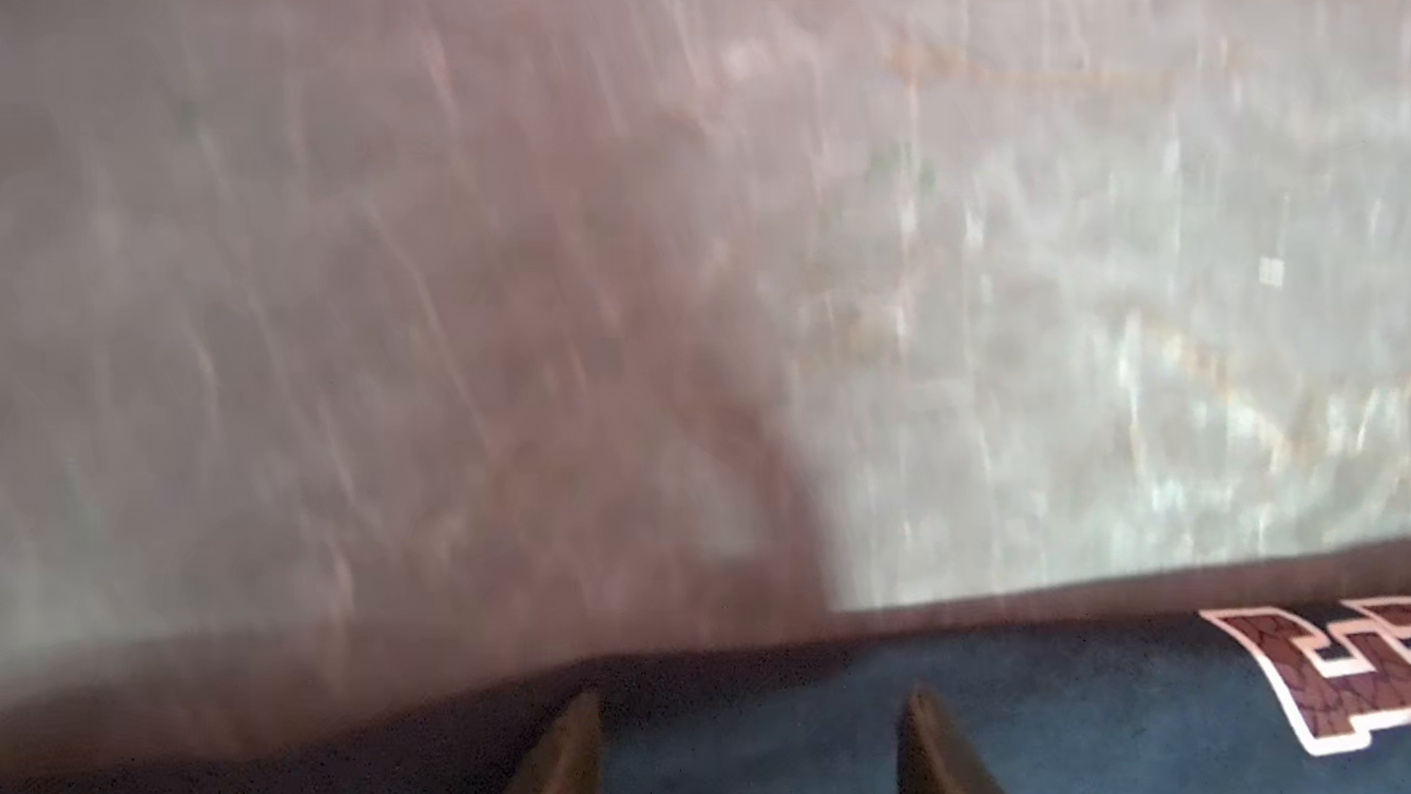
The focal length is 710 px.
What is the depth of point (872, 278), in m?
0.110
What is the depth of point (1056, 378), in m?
0.121
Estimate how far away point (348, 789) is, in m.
0.088
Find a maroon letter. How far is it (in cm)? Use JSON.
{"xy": [1386, 672], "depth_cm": 13.1}
